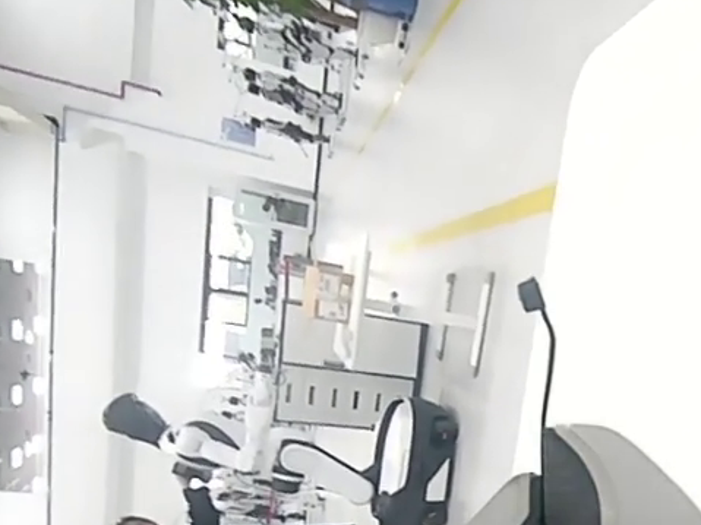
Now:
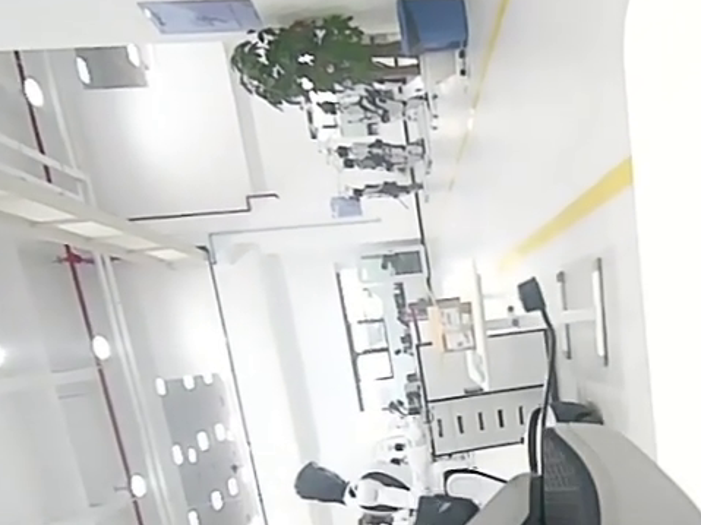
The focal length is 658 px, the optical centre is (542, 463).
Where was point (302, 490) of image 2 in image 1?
[111, 420]
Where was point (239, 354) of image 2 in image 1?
[65, 250]
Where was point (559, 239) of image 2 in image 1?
[461, 240]
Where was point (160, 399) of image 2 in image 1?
out of view
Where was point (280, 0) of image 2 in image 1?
out of view
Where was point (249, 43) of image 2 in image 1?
out of view
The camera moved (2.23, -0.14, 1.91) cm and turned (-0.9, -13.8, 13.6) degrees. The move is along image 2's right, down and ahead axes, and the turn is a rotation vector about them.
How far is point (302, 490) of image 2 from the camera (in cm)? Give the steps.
In image 1: (111, 420)
Lens distortion: small
Without the rotation = (111, 420) rotated by (0.9, 13.8, -13.6) degrees = (309, 489)
Parallax in x = 309 - 302 = 7 px, too small to triangulate
Depth: about 313.2 cm
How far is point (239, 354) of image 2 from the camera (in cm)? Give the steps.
In image 1: (65, 250)
Lens distortion: small
Without the rotation = (65, 250) rotated by (0.9, 13.8, -13.6) degrees = (241, 354)
Parallax in x = 241 - 239 = 2 px, too small to triangulate
Depth: about 686.8 cm
